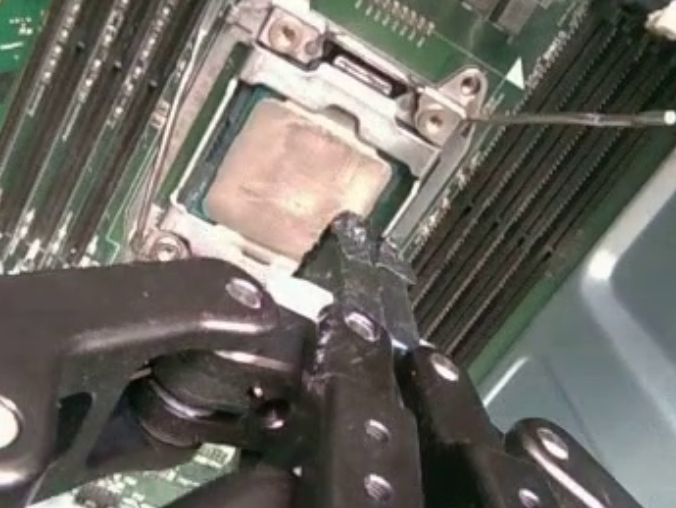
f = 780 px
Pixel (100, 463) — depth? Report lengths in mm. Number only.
97
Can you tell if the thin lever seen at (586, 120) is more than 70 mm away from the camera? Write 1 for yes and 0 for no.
1
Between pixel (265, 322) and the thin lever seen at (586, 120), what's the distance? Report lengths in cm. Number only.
9.8
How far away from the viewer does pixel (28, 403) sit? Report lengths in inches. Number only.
2.8
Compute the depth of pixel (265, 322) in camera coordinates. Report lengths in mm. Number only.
110
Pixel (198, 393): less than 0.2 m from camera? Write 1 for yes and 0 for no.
1
